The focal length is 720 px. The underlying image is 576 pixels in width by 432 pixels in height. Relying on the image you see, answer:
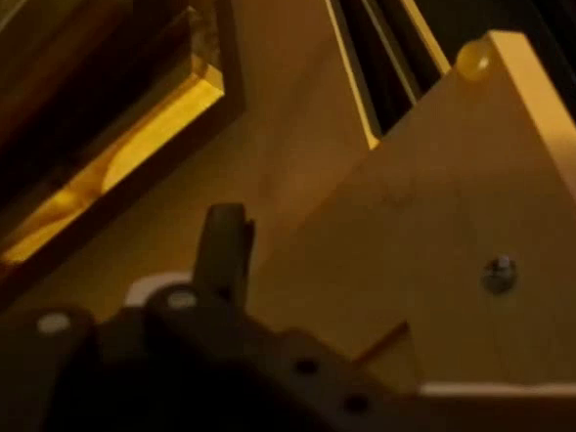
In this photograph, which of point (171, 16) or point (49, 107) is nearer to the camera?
point (49, 107)

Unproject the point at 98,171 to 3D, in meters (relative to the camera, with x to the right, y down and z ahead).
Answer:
(-0.124, -0.030, 0.472)

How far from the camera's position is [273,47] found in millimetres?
505

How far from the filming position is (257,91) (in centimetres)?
49.8

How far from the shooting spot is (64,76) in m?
0.404

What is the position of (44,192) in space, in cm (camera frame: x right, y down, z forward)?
(-16.6, -1.7, 49.5)

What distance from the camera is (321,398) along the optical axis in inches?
3.42

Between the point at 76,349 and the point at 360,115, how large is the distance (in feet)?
1.075

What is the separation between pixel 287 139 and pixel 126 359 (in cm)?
35.1

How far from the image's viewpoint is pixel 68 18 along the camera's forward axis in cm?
38.1

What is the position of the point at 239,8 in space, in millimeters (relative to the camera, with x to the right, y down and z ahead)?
(-38, -164, 557)

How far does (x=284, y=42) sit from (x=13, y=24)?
176 mm

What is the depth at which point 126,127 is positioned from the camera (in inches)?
17.74

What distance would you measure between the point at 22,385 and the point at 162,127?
0.364 metres

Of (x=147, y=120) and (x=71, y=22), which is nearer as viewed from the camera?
(x=71, y=22)

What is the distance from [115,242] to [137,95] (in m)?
0.146

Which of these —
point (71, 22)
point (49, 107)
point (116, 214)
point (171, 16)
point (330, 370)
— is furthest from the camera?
point (116, 214)

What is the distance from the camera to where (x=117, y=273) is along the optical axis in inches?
21.38

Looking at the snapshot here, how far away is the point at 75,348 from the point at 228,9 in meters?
0.501

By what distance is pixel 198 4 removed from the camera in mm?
472

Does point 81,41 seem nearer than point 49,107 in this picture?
Yes

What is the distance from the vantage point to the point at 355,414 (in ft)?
0.278

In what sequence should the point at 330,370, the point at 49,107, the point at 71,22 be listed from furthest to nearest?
the point at 49,107 → the point at 71,22 → the point at 330,370
